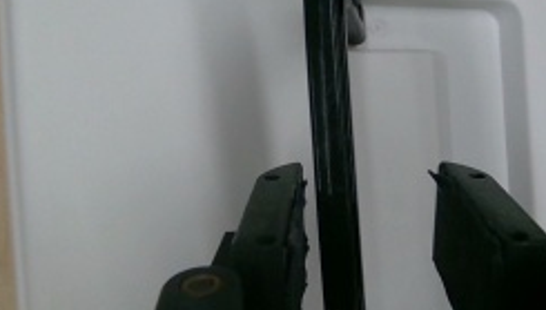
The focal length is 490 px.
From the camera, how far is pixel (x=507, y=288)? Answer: About 69mm
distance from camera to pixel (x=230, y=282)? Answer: About 69mm
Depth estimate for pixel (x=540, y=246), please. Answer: About 67mm
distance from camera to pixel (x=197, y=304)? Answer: About 65mm
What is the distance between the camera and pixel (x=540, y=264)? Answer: About 67mm
